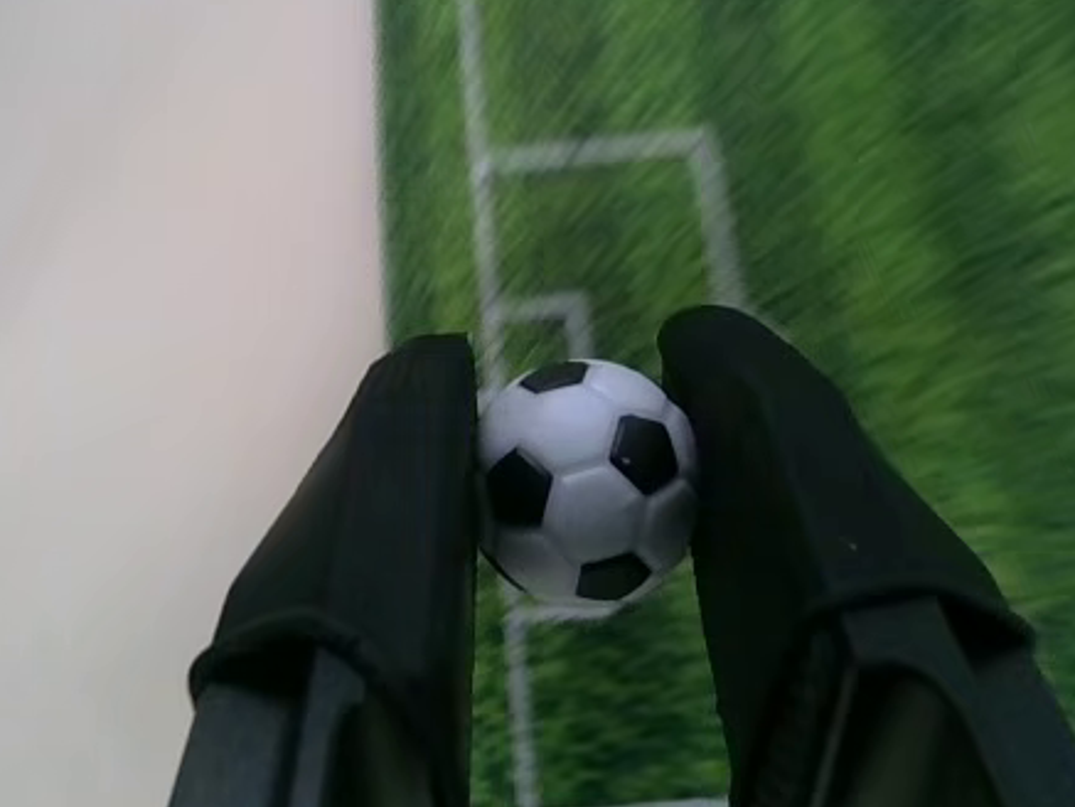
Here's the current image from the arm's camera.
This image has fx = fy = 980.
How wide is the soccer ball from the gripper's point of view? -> 18 millimeters
